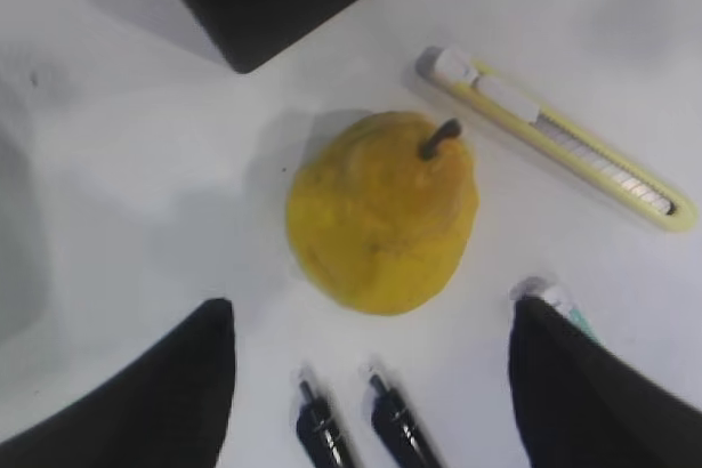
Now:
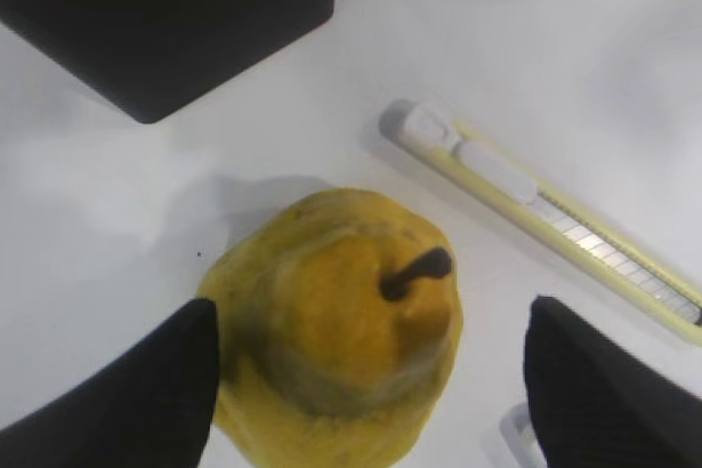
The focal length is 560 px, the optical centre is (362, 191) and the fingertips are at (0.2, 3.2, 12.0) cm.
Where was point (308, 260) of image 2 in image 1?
[369, 144]
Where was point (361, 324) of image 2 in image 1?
[407, 175]
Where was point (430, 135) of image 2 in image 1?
[455, 72]
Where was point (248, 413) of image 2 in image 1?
[330, 250]
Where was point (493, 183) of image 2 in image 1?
[504, 107]
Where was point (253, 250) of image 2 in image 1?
[329, 150]
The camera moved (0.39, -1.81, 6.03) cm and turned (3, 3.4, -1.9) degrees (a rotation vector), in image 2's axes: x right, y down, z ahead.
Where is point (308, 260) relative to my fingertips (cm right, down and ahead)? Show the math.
Same point in image 1: (369, 144)
Lens distortion: small
Without the rotation = (369, 144) rotated by (-3, -3.4, 1.9) degrees = (337, 173)
Disparity in y = 173 − 260 = -87 px
Pixels from centre = 173 − 191 = -18 px
Depth = (focal length × move down − pixels from centre × move ahead) / disparity = (560 × (-1.81) − (-18) × 6.03) / (-87) = (-1013.6 − (-108.54)) / (-87) = -905.06 / (-87) = 10.4 cm
Right of the camera = (x − centre x) × depth / focal length = (308 − 362) × 10.4 / 560 = -1.0 cm
Down from the camera = (y − centre y) × depth / focal length = (260 − 191) × 10.4 / 560 = 1.3 cm
From the fingertips = (right, down, depth) − fingertips = (-1.0, 1.3, 10.4) − (0.2, 3.2, 12.0) = (-1.2, -1.9, -1.6) cm
Between the fingers? no
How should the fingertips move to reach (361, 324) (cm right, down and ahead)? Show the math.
Same point in image 1: (407, 175)
Lens distortion: small
Without the rotation = (407, 175) rotated by (-3, -3.4, 1.9) degrees = (374, 205)
Disparity in y = 205 − 324 = -119 px
Pixels from centre = 205 − 191 = 14 px
Depth = (focal length × move down − pixels from centre × move ahead) / disparity = (560 × (-1.81) − 14 × 6.03) / (-119) = (-1013.6 − 84.42) / (-119) = -1098.02 / (-119) = 9.2 cm
Right of the camera = (x − centre x) × depth / focal length = (361 − 362) × 9.2 / 560 = 0.0 cm
Down from the camera = (y − centre y) × depth / focal length = (324 − 191) × 9.2 / 560 = 2.2 cm
From the fingertips = (right, down, depth) − fingertips = (0.0, 2.2, 9.2) − (0.2, 3.2, 12.0) = (-0.2, -1.0, -2.8) cm
Between the fingers? no
